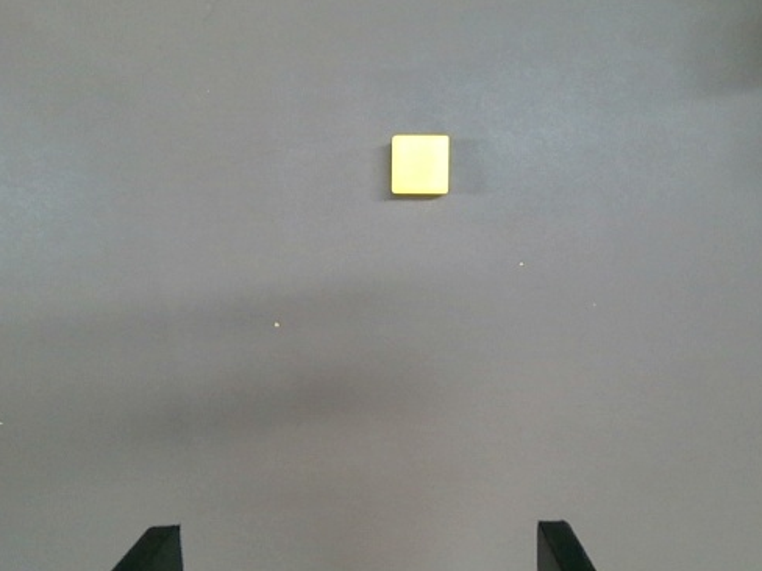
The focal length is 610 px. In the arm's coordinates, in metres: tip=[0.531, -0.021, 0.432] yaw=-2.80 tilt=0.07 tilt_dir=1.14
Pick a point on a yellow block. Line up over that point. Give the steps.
Yellow block: at (419, 155)
Going straight down, the gripper lands at: (407, 300)
Gap right in the picture ≈ 0.013 m
Gap up in the picture ≈ 0.134 m
Picture right, in the arm's axes = (cos(yaw), sin(yaw)) = (cos(-2.80), sin(-2.80)) = (-0.942, -0.335)
Picture up, in the arm's axes = (-sin(yaw), cos(yaw)) = (0.335, -0.942)
Move = gap right * picture right + gap up * picture up = 0.013 * (-0.942, -0.335) + 0.134 * (0.335, -0.942) = (0.033, -0.131) m
Target = tip + move = (0.531, -0.021) + (0.033, -0.131) = (0.564, -0.152) m
Distance to move = sqrt(0.033^2 + (-0.131)^2) = 0.135 m
Lined up already (within 0.02 m)? 0.135 >= 0.02, so no
